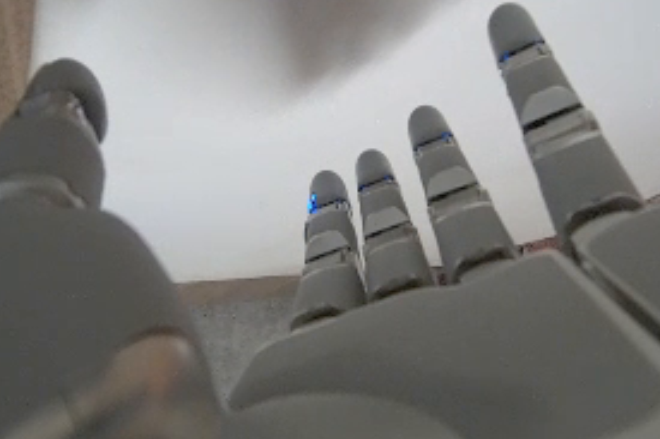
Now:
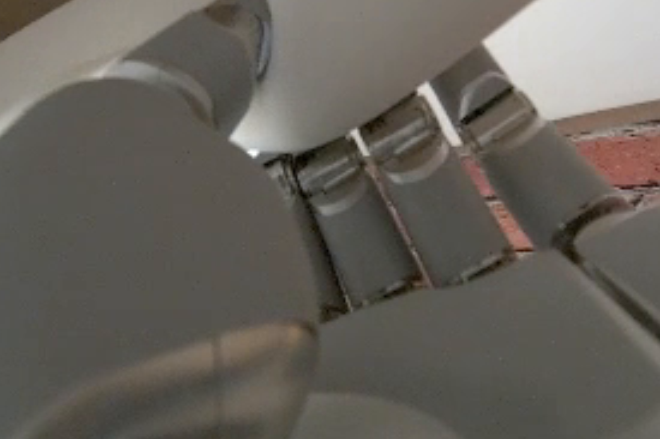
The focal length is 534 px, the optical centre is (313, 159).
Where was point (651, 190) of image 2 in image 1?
out of view
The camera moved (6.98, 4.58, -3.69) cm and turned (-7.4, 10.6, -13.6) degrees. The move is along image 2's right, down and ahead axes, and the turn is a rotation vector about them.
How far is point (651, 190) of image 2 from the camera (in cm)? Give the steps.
Match in image 1: out of view, so can't triangulate
Estimated depth ~ 60.2 cm
